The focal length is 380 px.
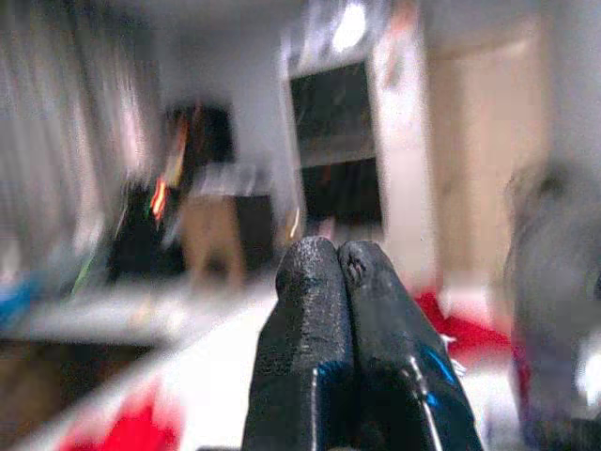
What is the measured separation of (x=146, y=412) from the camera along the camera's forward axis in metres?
0.57

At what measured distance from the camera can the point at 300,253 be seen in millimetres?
84

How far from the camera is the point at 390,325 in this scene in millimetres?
63

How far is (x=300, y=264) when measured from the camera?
3.10 inches

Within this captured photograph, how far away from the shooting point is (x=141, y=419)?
21.87 inches

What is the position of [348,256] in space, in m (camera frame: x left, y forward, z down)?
(-0.010, 0.084, 0.007)

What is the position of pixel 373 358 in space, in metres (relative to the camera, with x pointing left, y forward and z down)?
(-0.011, 0.060, 0.021)

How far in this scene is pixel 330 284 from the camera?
0.237 ft

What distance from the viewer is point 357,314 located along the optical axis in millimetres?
68

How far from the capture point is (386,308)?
67mm

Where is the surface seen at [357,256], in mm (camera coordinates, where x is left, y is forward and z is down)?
(-12, 82, 7)

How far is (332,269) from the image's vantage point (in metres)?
0.08
